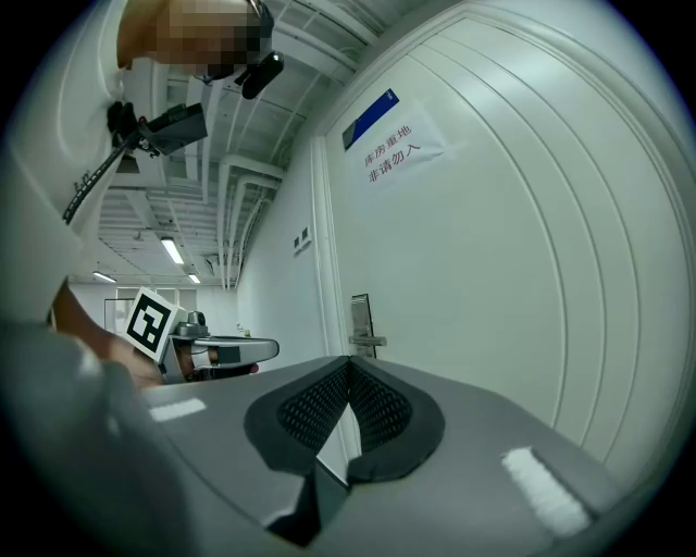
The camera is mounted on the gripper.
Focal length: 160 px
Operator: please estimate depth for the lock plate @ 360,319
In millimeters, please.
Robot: 496
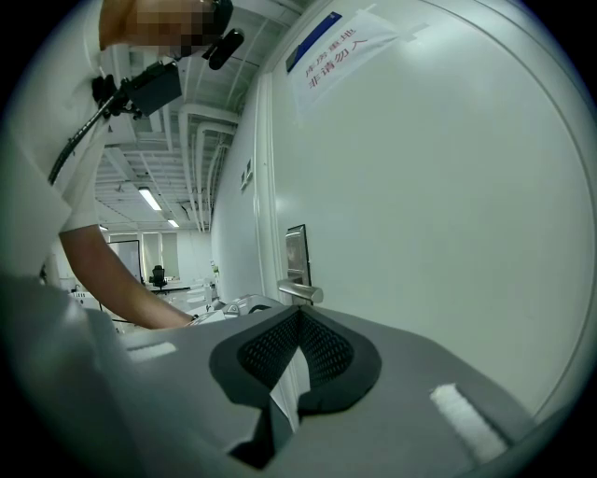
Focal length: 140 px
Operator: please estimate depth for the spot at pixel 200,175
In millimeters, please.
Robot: 1617
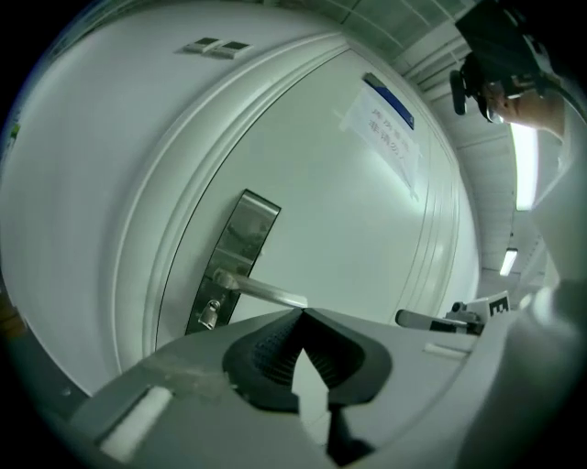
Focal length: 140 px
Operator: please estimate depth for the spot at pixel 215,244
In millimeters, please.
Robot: 205
